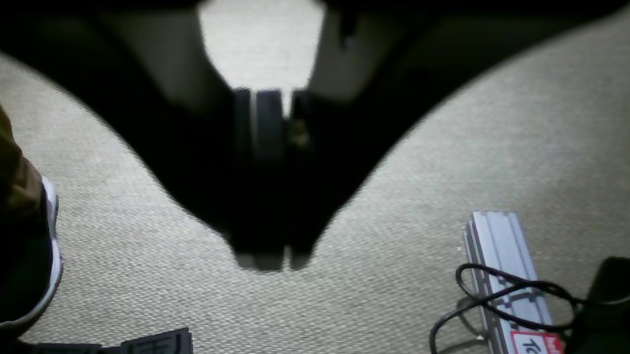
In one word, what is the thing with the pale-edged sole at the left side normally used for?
Walking

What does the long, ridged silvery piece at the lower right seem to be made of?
Metal, probably aluminium

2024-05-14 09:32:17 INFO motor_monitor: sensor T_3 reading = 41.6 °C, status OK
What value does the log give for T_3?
41.6 °C

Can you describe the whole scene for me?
The camera looks down at a light, textured floor, with dark, blurry gripper fingers filling the upper middle of the view. At the lower right is a silvery ridged bar with a black cable looped over it and a label with red on it. Part of someone's shoe shows at the left edge, and a dark object pokes in at the bottom left.

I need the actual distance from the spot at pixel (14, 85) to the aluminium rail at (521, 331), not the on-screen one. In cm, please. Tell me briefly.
I'd say 115.5 cm.

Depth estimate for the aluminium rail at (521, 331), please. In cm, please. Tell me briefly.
It's roughly 55.4 cm from the lens.

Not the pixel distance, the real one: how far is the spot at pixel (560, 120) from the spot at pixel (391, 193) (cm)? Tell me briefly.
Close to 39.6 cm.

